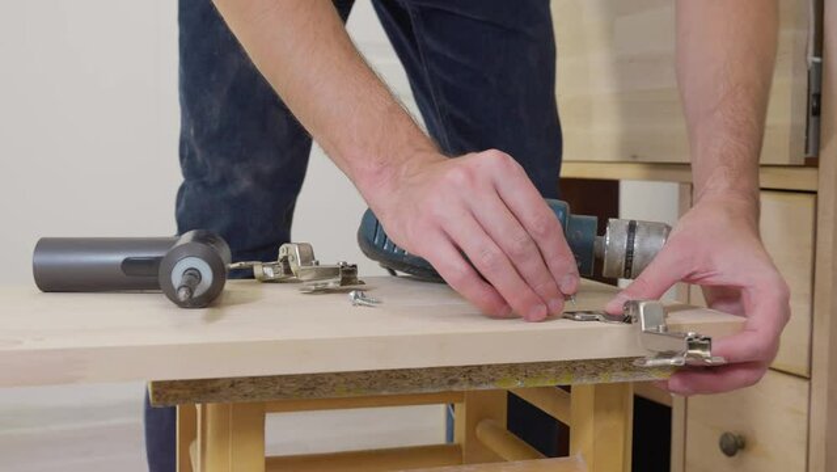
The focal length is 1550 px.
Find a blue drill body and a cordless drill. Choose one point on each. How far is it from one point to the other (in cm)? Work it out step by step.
Blue drill body: pixel (426, 270), depth: about 124.1 cm
Cordless drill: pixel (578, 234), depth: about 119.8 cm
Difference in the image plane: about 12.1 cm
Depth difference = 124.1 - 119.8 = 4.3 cm
Straight-line distance = sqrt(difference in the image plane^2 + depth difference^2) = sqrt(12.1^2 + 4.3^2) = 12.8 cm
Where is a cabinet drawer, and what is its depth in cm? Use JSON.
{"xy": [794, 269], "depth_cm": 151.9}
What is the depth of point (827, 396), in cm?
148.3
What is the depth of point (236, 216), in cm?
153.7
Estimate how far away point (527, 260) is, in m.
1.06
